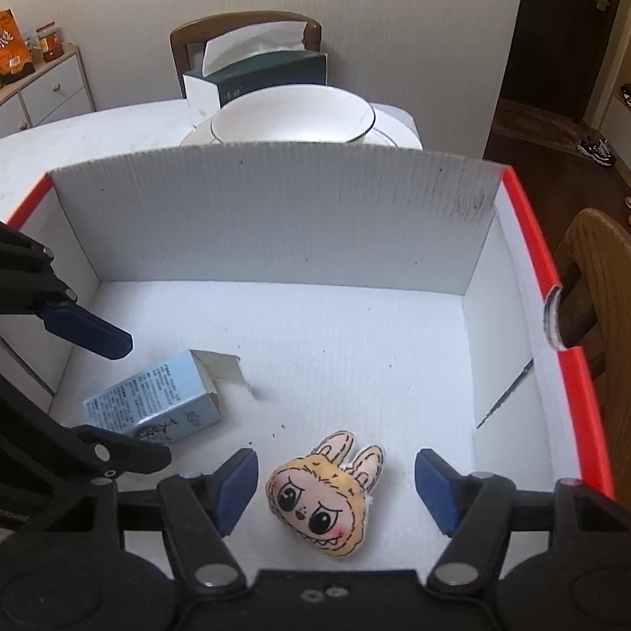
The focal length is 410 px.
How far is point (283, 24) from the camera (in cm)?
34.3
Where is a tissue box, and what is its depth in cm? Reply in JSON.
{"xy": [269, 69], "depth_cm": 34.8}
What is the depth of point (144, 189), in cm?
20.8
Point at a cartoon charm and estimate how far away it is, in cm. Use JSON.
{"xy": [318, 494], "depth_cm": 17.5}
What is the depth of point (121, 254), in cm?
25.2
